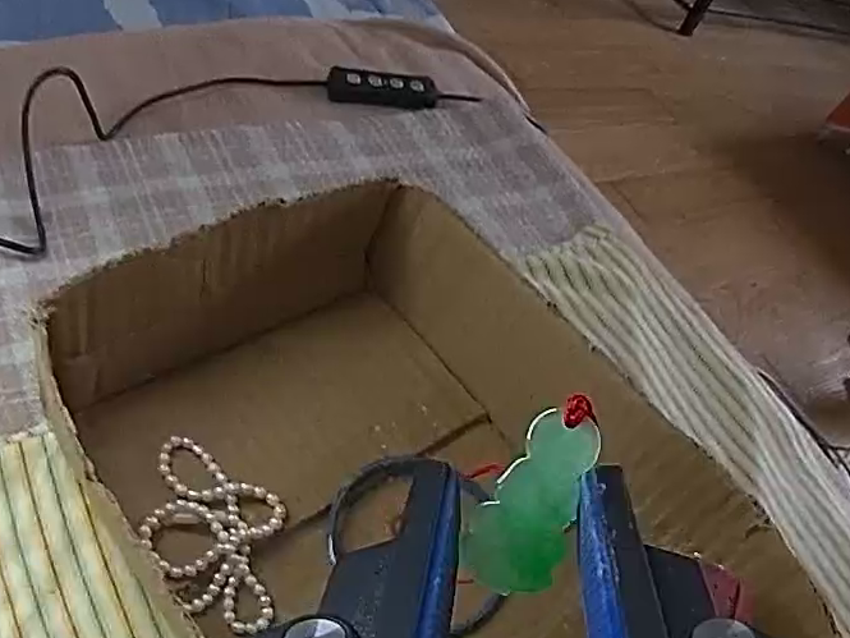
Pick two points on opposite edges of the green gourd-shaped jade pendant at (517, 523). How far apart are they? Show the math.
Actual size ≈ 3.2 cm
Edges: (495, 592), (557, 406)
Apparent size = √((557 − 495)² + (592 − 406)²) = 196 px
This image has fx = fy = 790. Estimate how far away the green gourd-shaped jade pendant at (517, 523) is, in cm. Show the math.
Distance = focal length × actual size / apparent size = 790 × 3.2 / 196 = 12.9 cm
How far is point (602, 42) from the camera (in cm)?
150.6
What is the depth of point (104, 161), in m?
0.347
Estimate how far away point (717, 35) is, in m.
1.818
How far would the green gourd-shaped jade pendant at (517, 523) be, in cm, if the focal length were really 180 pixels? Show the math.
Distance = focal length × actual size / apparent size = 180 × 3.2 / 196 = 2.9 cm
